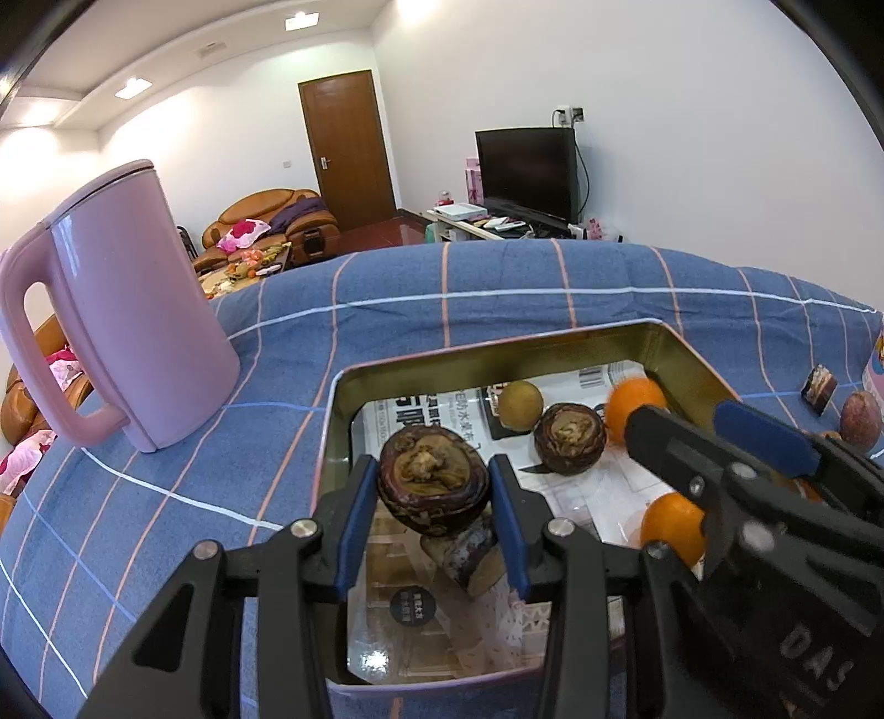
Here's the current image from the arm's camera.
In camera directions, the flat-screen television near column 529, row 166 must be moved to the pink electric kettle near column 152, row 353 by 66.8 cm to the left, 99.3 cm down and 115.1 cm back.
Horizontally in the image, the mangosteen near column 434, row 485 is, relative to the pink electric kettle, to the right.
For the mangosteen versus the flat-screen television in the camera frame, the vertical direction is down.
